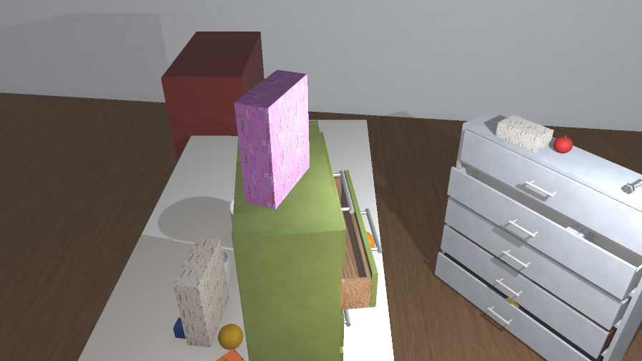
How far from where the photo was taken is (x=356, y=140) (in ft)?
7.087

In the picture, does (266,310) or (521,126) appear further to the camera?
(521,126)

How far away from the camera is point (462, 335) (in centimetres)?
221.9

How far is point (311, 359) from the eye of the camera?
42.46 inches

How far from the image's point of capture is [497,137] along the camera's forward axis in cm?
200.7

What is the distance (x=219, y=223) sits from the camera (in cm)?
168.9

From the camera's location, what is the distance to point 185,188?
1.870 metres

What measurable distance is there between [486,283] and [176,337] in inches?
65.29

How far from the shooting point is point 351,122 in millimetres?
2308

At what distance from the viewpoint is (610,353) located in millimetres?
1896

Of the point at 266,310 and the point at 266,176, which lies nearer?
the point at 266,176

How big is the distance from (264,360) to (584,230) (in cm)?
137.6

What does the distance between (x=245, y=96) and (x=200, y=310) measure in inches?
22.78

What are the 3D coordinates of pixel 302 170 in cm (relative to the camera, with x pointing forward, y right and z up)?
(103.2, -3.9, 2.1)

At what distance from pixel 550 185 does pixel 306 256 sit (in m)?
1.287

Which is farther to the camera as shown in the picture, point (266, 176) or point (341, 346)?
point (341, 346)

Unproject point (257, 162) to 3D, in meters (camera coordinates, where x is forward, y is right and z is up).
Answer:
(0.901, -0.113, 0.033)

